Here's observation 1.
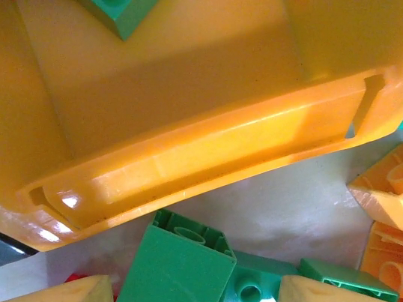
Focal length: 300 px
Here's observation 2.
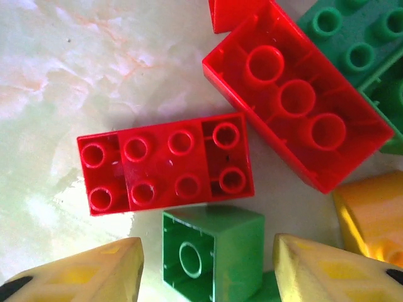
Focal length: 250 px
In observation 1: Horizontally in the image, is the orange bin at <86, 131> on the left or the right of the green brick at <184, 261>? left
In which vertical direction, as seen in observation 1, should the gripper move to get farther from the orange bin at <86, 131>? down
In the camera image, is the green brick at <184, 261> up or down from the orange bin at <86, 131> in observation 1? down
